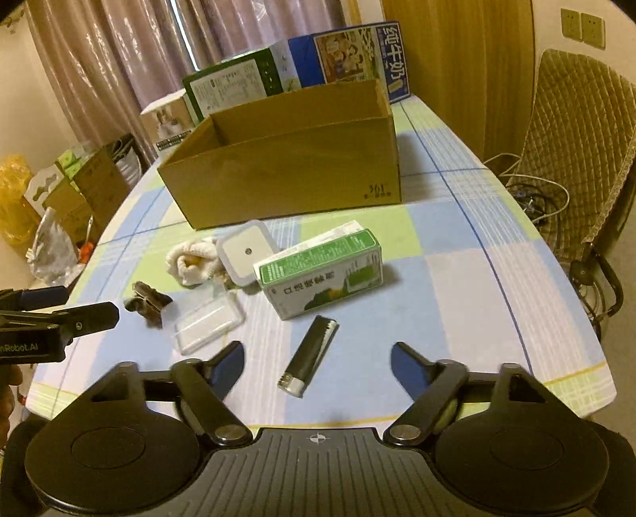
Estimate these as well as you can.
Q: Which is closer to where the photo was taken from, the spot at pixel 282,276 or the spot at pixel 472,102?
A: the spot at pixel 282,276
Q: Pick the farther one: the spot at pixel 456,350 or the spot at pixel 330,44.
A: the spot at pixel 330,44
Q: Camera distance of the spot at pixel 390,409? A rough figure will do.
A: 22 cm
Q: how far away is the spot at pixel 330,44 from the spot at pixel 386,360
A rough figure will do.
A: 59 cm
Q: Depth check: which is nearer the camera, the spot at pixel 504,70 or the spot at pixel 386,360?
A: the spot at pixel 386,360
